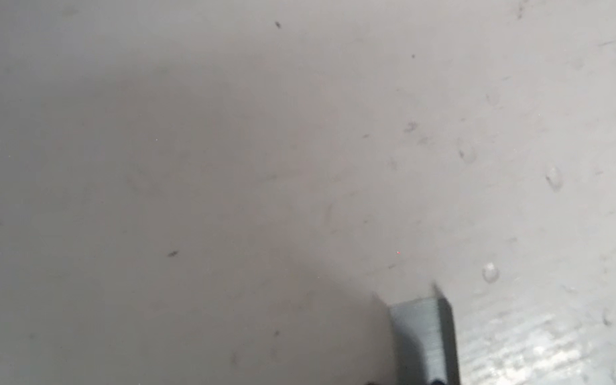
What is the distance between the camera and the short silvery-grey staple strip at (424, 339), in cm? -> About 9.7 centimeters from the camera.
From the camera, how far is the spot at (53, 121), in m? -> About 0.094 meters.
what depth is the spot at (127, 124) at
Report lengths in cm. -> Approximately 9.3 centimeters.
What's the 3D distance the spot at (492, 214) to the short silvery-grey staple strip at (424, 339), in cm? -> Roughly 2.9 centimeters in a straight line.
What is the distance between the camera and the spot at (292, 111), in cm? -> The depth is 9.1 centimeters.
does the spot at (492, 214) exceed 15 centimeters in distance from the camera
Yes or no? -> no
